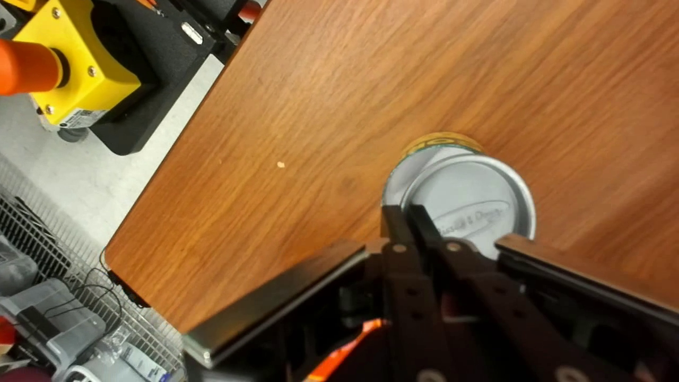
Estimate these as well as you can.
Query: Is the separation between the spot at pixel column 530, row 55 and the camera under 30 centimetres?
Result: Yes
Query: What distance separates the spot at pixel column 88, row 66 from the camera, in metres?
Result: 0.289 metres
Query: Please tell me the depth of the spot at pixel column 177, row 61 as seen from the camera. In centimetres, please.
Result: 33.2 centimetres
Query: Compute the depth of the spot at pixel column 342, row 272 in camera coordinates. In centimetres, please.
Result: 11.1 centimetres
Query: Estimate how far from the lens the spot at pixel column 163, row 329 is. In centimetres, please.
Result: 130.6 centimetres
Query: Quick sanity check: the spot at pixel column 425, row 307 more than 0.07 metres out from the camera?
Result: Yes
